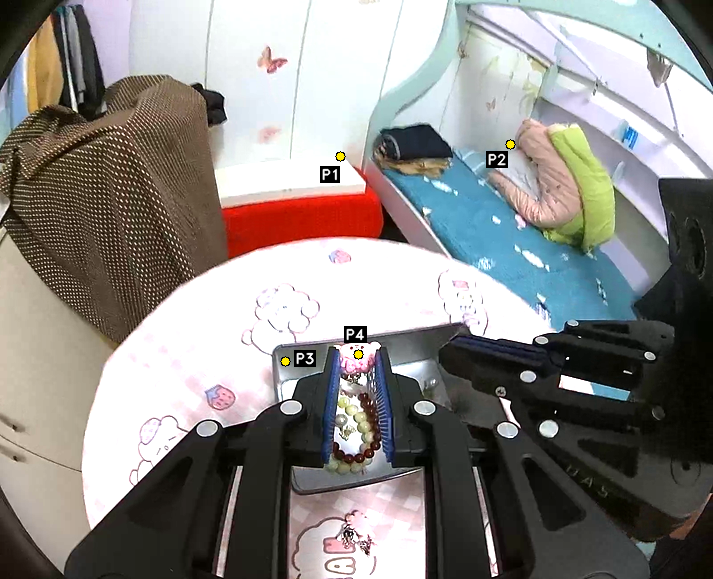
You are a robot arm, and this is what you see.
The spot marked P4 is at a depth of 126mm.
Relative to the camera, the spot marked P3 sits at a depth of 171mm.
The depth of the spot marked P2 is 1449mm.
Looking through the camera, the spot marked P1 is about 1258mm away.
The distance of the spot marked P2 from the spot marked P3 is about 1943mm.
